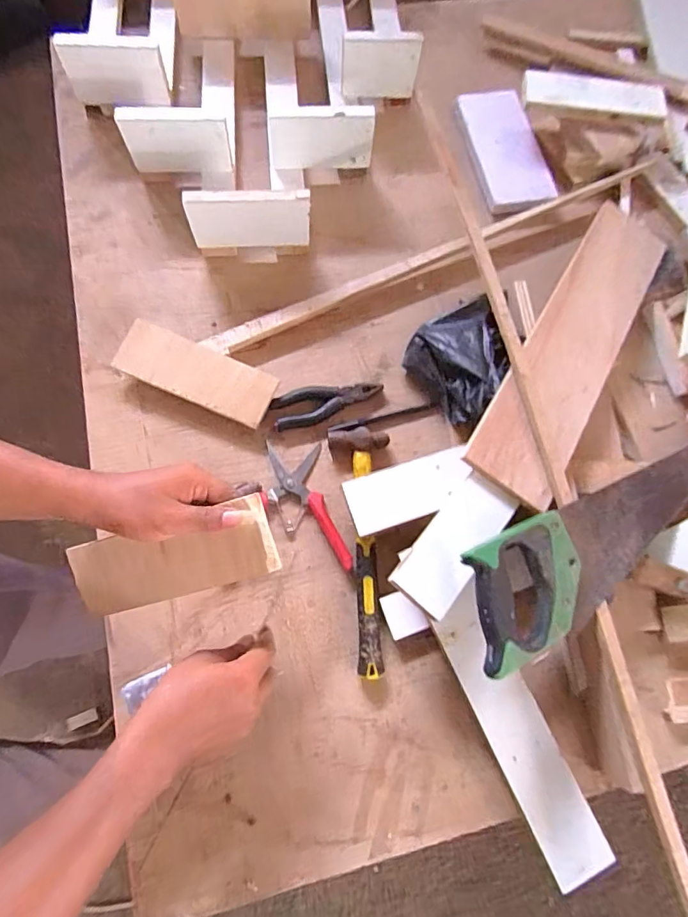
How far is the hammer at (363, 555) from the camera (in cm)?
55.6
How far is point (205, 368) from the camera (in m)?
0.589
